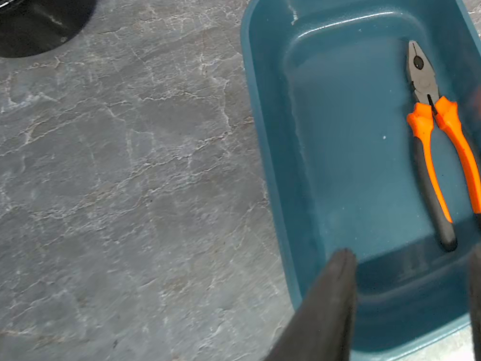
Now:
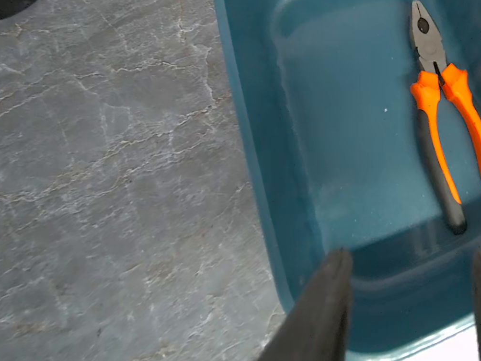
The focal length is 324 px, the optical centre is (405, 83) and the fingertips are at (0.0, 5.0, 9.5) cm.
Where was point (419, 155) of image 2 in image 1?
[414, 178]
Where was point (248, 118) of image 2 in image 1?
[268, 142]
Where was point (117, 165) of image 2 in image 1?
[139, 185]
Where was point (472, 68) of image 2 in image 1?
[461, 100]
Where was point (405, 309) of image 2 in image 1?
[402, 318]
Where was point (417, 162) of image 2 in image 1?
[412, 184]
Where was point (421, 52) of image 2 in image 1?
[417, 85]
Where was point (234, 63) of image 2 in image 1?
[257, 93]
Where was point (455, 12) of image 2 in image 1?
[446, 51]
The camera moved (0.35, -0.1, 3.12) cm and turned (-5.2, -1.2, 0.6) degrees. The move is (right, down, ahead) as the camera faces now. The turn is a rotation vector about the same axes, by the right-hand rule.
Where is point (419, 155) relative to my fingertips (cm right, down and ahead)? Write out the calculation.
Same point in image 1: (414, 178)
Lens distortion: small
Without the rotation = (414, 178) rotated by (5.2, 1.2, -0.6) degrees = (421, 147)
Shift in y = 147 - 155 = -8 px, too small to triangulate
Estimated depth ~ 24.1 cm
Right of the camera ~ 1.0 cm
Down from the camera ~ 5.1 cm
Offset = (right, down, depth) - fingertips = (1.0, 5.1, 24.1) - (0.0, 5.0, 9.5) = (1.0, 0.1, 14.6) cm
Between the fingers? no
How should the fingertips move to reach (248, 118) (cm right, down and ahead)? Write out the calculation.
Same point in image 1: (268, 142)
Lens distortion: small
Without the rotation = (268, 142) rotated by (5.2, 1.2, -0.6) degrees = (278, 113)
Shift in x = 278 - 248 = 30 px
Pixels from centre = 278 - 405 = -127 px
Depth = (focal length * move right - pixels from centre * move ahead) / shift = (324 * 0.35 - (-127) * 3.12) / 30 = (113.4 - (-396.24)) / 30 = 509.64 / 30 = 17.0 cm
Right of the camera = (x - centre x) * depth / focal length = (248 - 405) * 17.0 / 324 = -8.2 cm
Down from the camera = (y - centre y) * depth / focal length = (118 - 83) * 17.0 / 324 = 1.8 cm
Offset = (right, down, depth) - fingertips = (-8.2, 1.8, 17.0) - (0.0, 5.0, 9.5) = (-8.2, -3.2, 7.5) cm
Between the fingers? no
